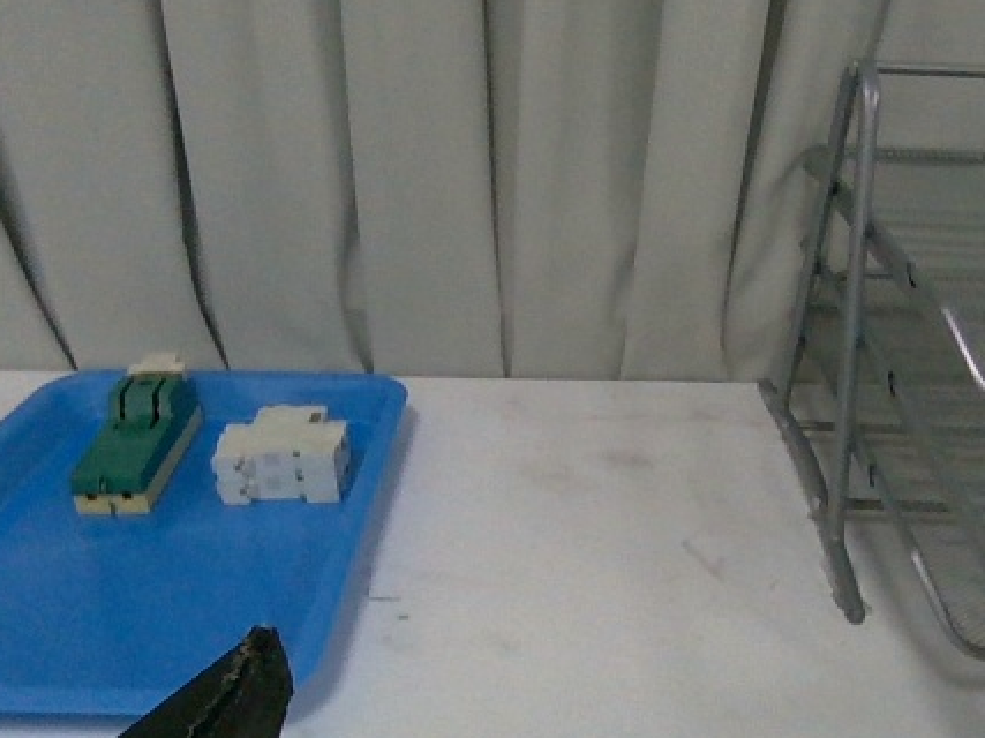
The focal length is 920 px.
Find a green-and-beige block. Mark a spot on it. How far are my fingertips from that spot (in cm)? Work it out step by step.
Where the fingertips would meet: at (640, 645), depth: about 10.2 cm
Green-and-beige block: at (134, 446), depth: about 58.6 cm
Forward = object depth - fingertip depth = 58.6 - 10.2 = 48.4 cm
Right of the fingertips: about -28.0 cm
Down from the fingertips: about -2.5 cm
Distance = sqrt(forward^2 + right^2 + down^2) = sqrt(48.4^2 + (-28.0)^2 + (-2.5)^2) = 56.0 cm
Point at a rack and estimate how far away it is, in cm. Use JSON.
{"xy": [861, 347], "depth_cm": 51.2}
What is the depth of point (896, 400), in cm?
47.2
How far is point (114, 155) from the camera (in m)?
0.633
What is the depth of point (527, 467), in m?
0.640
